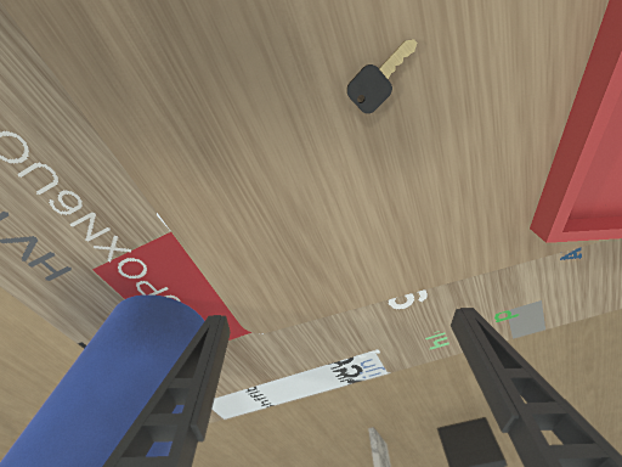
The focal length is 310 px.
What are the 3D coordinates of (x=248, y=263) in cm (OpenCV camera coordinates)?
(-4.4, 2.1, 21.5)

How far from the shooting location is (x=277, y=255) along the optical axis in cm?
21.2

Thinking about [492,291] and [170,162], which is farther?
[492,291]

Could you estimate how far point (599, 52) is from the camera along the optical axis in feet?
0.470

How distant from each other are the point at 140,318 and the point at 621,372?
2085mm

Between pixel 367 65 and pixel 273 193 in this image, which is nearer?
pixel 367 65

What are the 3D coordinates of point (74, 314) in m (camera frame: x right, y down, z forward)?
(-0.188, 0.064, 0.244)

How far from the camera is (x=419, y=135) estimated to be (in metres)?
0.169

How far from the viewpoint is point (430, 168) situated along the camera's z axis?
178 millimetres

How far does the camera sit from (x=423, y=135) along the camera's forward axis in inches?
6.64

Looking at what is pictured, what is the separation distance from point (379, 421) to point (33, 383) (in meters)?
1.770

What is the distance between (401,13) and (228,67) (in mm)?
84

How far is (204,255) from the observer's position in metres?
0.212

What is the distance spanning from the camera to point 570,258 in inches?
8.40

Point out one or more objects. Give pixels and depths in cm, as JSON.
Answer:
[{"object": "mug", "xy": [108, 386], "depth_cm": 17.2}, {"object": "key", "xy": [377, 79], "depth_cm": 15.1}]

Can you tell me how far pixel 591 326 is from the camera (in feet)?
4.199

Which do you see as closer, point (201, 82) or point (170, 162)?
point (201, 82)
